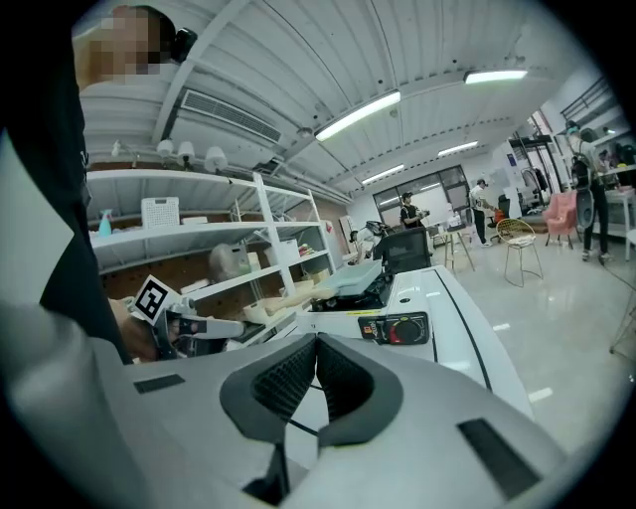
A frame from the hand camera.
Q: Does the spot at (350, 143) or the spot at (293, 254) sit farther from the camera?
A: the spot at (350, 143)
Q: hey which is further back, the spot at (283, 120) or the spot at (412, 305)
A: the spot at (283, 120)
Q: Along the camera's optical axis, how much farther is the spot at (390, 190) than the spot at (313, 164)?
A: 147 centimetres
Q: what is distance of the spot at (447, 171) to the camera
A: 340 centimetres
